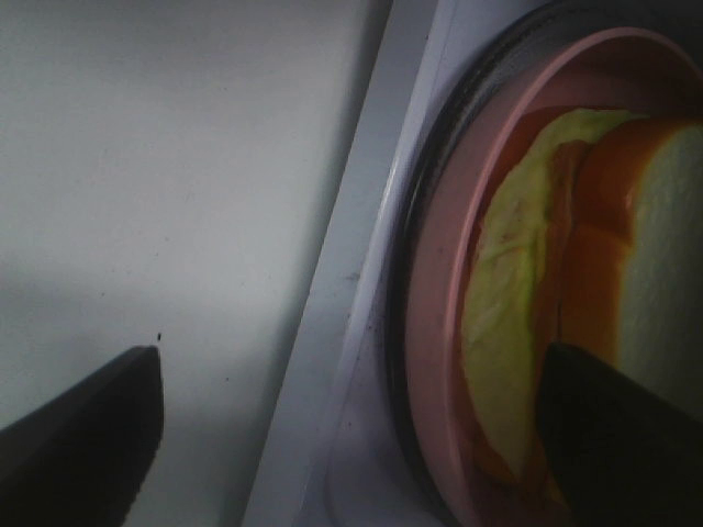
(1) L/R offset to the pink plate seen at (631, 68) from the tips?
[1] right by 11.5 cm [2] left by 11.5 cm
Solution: 1
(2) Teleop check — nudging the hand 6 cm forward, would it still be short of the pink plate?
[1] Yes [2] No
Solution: 1
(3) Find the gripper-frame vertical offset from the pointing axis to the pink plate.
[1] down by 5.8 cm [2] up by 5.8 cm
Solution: 2
